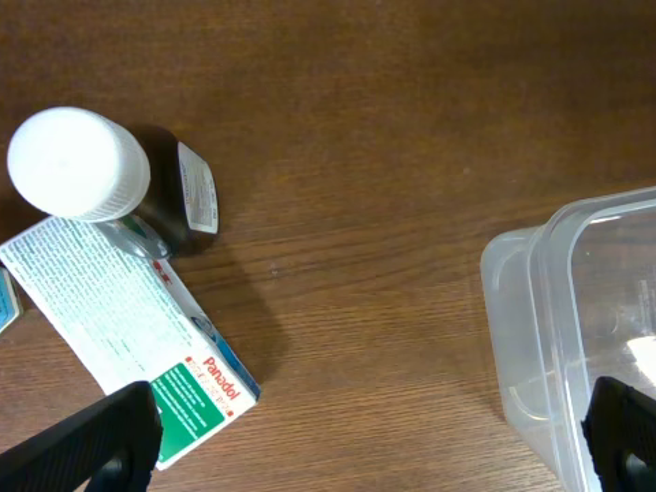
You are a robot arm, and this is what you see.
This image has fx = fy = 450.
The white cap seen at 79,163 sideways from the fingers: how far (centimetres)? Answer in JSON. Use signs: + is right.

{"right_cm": -7.9}

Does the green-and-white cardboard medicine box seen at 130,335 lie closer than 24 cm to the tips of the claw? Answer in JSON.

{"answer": true}

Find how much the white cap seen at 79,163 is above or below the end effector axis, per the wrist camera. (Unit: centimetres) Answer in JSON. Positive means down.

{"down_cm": -4.1}

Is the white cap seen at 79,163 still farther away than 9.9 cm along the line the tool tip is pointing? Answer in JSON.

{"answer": false}

